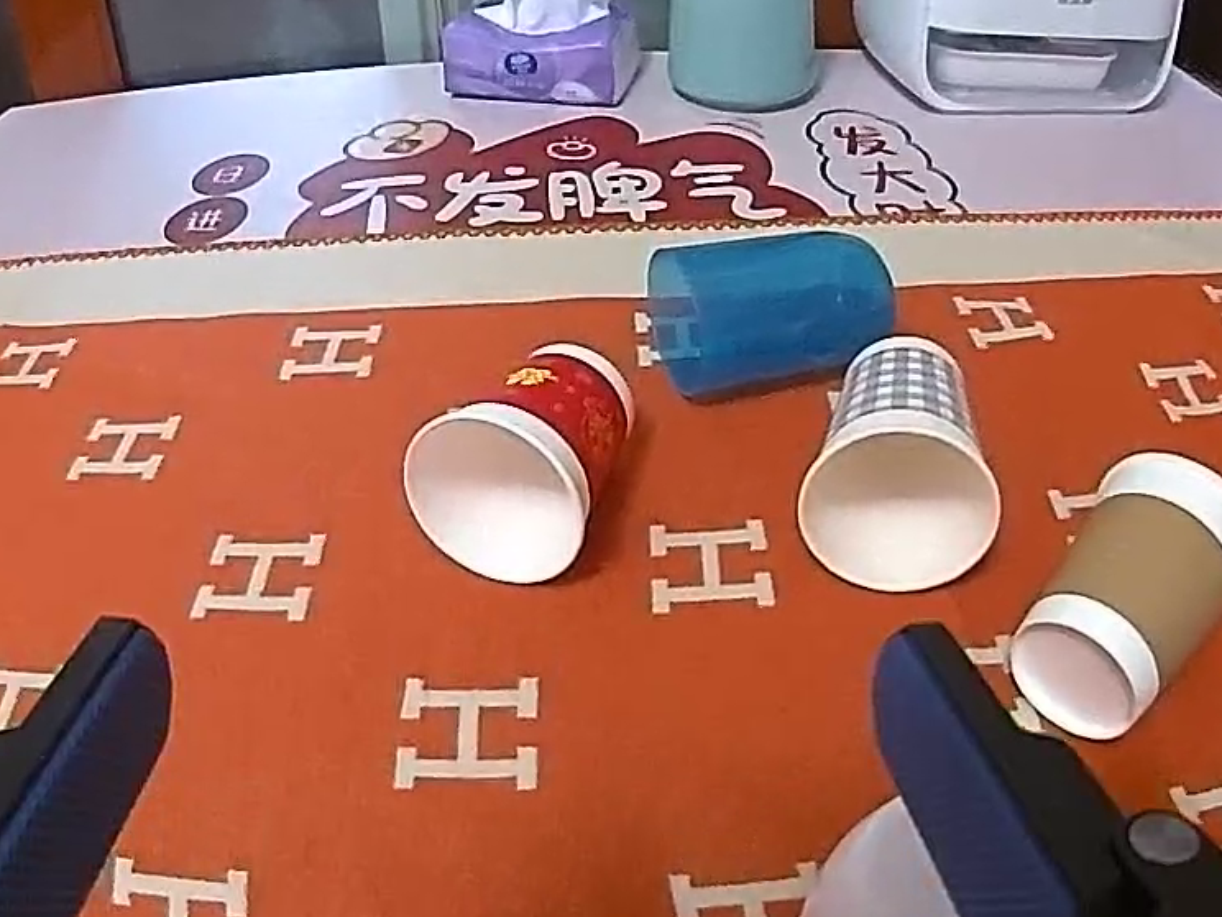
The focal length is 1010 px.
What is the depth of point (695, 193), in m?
0.635
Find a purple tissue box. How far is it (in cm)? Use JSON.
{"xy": [541, 51], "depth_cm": 74.2}
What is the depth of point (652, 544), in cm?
39.3
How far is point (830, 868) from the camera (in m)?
0.200
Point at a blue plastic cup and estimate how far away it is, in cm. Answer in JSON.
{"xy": [771, 309], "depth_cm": 44.0}
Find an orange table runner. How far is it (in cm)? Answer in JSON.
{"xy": [291, 725], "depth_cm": 32.9}
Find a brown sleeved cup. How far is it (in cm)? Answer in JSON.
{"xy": [1137, 594], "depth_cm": 27.8}
